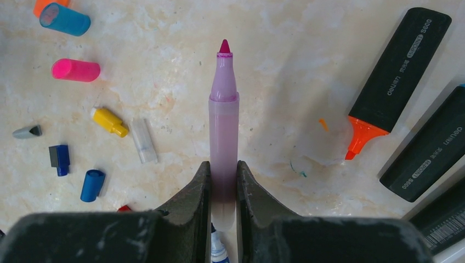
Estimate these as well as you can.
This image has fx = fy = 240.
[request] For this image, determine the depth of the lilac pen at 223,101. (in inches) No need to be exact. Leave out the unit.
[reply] 4
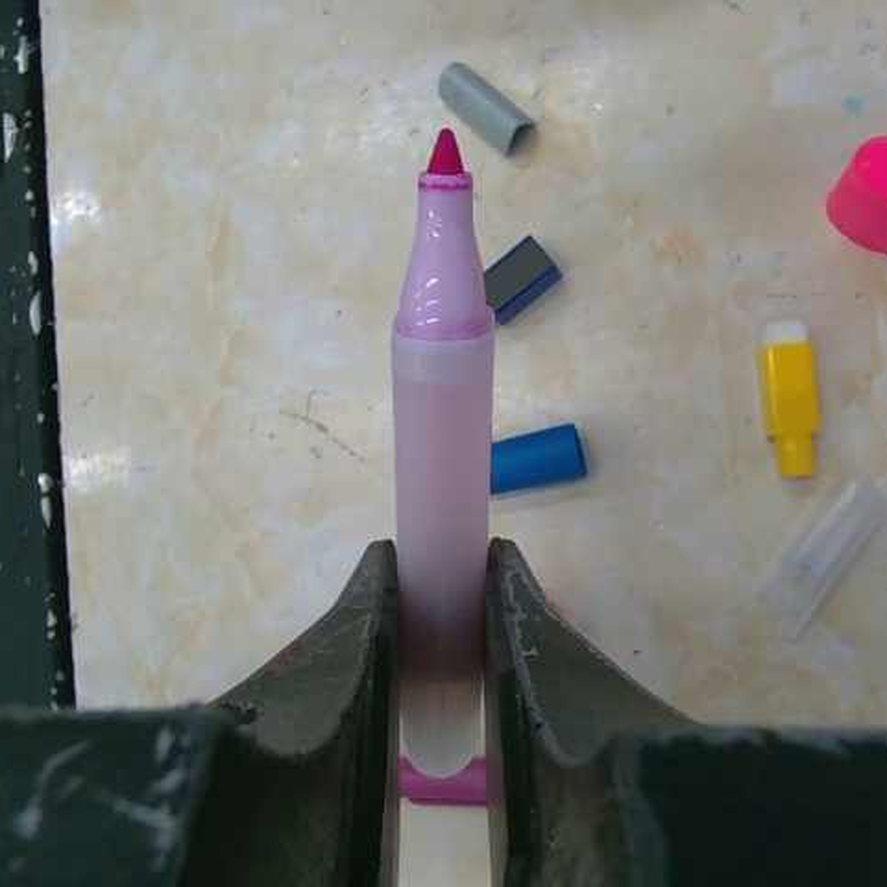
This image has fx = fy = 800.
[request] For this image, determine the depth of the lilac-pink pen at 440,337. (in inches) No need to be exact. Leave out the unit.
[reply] 4
